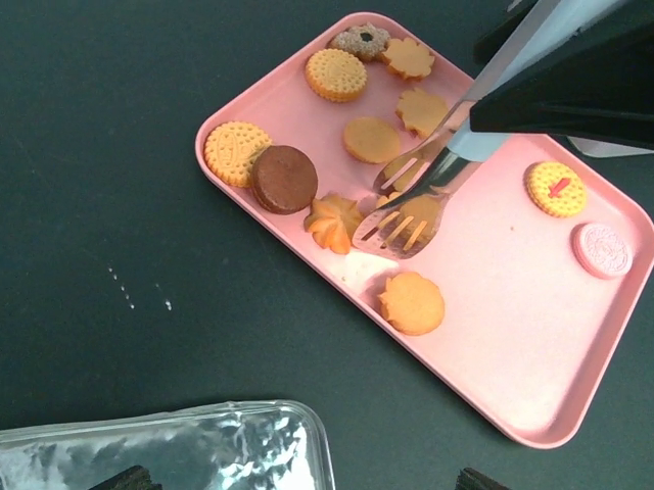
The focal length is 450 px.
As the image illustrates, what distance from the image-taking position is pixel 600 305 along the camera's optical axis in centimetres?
32.4

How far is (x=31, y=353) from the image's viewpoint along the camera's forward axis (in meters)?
0.231

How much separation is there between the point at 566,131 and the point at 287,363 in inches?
7.21

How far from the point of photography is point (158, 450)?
22.5cm

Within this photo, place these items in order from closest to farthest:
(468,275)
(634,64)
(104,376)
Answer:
(634,64)
(104,376)
(468,275)

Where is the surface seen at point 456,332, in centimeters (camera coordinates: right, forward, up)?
(8.3, 29.0, -5.6)

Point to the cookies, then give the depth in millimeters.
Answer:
[336,74], 340 millimeters

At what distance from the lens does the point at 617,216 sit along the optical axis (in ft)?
1.181

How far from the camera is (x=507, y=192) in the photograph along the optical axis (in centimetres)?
34.5

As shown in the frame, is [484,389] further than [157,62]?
No

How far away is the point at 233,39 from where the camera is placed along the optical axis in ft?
1.146

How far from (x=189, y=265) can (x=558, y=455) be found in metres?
0.254

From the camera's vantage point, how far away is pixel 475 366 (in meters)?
0.284

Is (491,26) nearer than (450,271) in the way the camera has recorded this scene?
No

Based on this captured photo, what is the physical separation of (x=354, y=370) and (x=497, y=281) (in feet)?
0.398

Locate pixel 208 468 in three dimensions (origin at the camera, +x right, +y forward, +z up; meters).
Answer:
(-0.062, 0.227, -0.117)

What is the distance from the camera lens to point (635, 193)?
381 mm

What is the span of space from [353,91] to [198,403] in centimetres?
24.3
